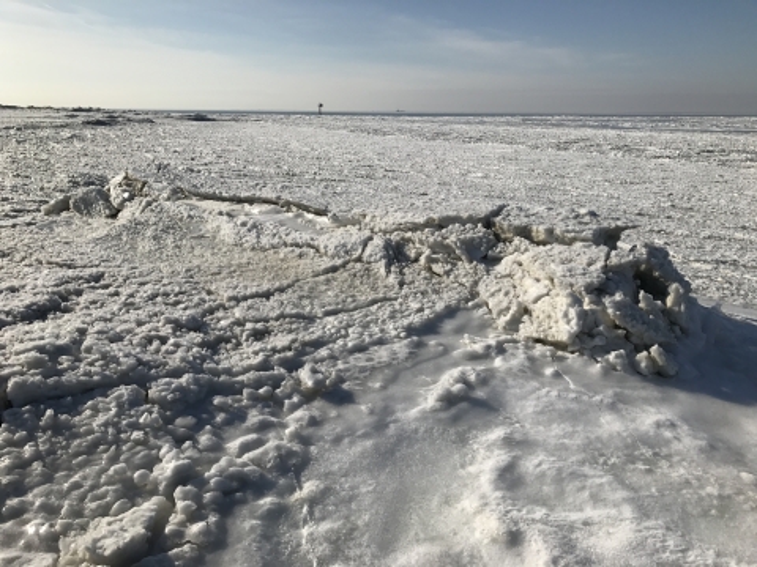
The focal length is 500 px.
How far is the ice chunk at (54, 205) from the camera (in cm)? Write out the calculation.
Endpoints: (41, 211), (71, 198)
Real size ≈ 30.9 cm
Size in pixels = √((71 - 41)² + (211 - 198)²) = 33 px
Distance from the camera = focal length × real size / size in pixels = 500 × 30.9 / 33 = 468.2 cm
